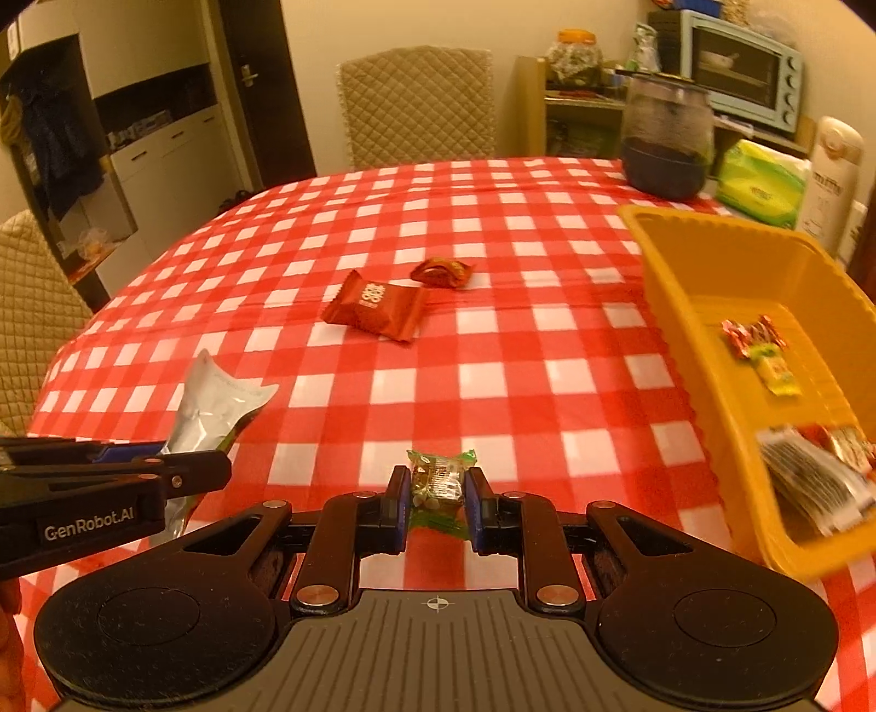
Is the red packet wider than what fits between fingers that open to 3.6 inches? nope
Someone wants to drag the yellow bin seen at 689,258 to the small red candy seen at 441,272. Do they drag it right or left in the picture? left
The small green-wrapped candy seen at 439,482 is where the yellow bin seen at 689,258 needs to go. Does it have to move closer to the camera or farther from the camera? closer
The yellow bin seen at 689,258 is fixed in place; which horizontal direction should the small green-wrapped candy seen at 439,482 be shifted to reach it? right
If the robot picked up the small red candy seen at 441,272 and carried it to the small green-wrapped candy seen at 439,482, would that object end up farther from the camera or closer to it than where it started? closer
I need the yellow bin seen at 689,258 at the red packet. Do I move it left or right in the picture? left
Which direction in the image, down or up, should the small green-wrapped candy seen at 439,482 be moved toward the red packet? up
The small green-wrapped candy seen at 439,482 remains still. In the picture, must the yellow bin seen at 689,258 travel down or up to get to it? down
